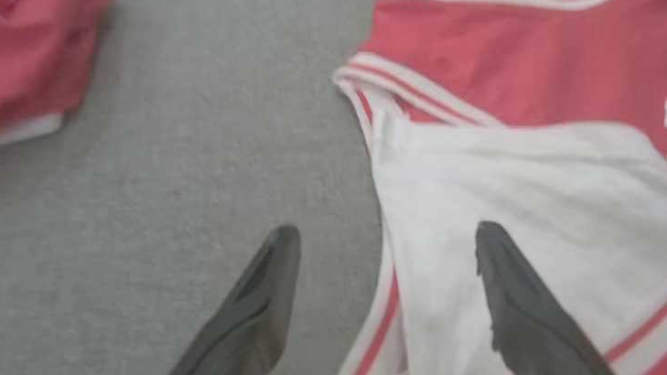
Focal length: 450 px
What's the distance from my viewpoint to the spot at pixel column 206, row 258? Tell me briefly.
Roughly 16.0 cm from the viewpoint.

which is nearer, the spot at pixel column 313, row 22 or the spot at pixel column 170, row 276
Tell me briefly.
That's the spot at pixel column 170, row 276.

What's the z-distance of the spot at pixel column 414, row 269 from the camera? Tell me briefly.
Somewhere near 15.0 cm.

